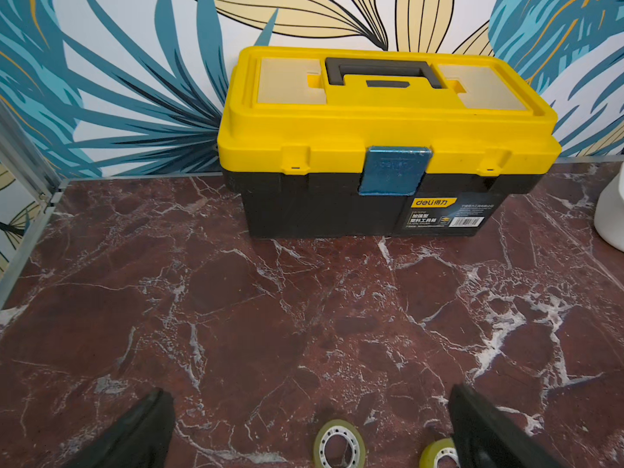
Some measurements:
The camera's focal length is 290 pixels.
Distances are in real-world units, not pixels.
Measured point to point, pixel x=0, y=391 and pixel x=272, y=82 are 39.3 centimetres apart.
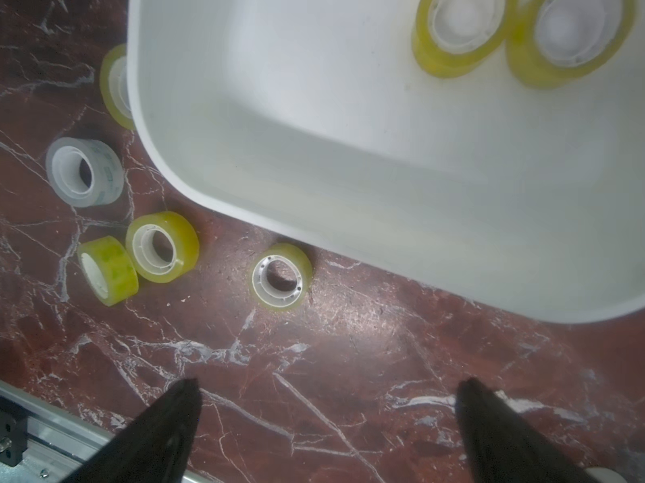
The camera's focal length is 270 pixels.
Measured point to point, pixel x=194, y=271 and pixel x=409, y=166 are 17.8 centimetres apart.
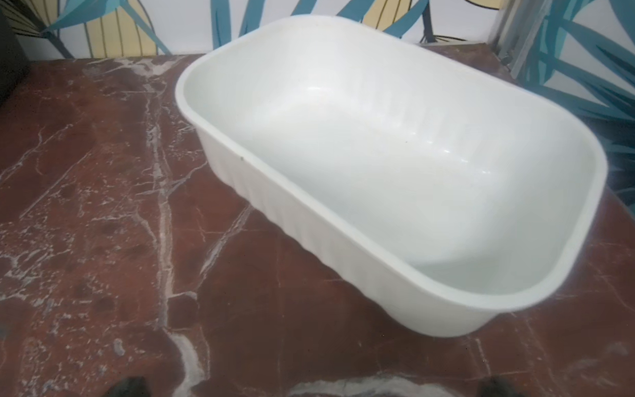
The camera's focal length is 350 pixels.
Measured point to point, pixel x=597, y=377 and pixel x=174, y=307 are 23.4 centimetres apart.
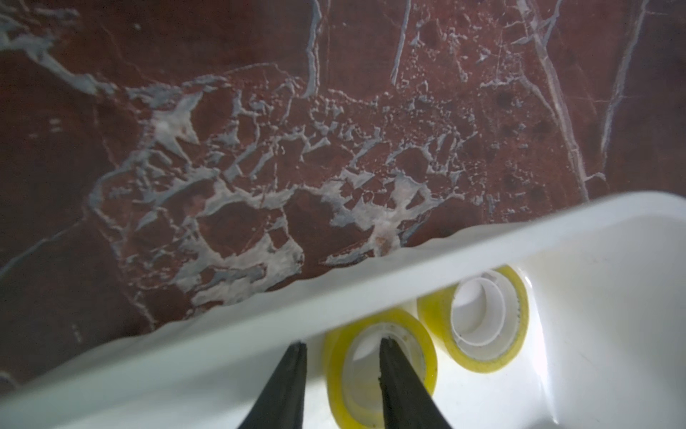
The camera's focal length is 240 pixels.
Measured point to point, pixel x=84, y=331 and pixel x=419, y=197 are 14.7 centimetres apart.
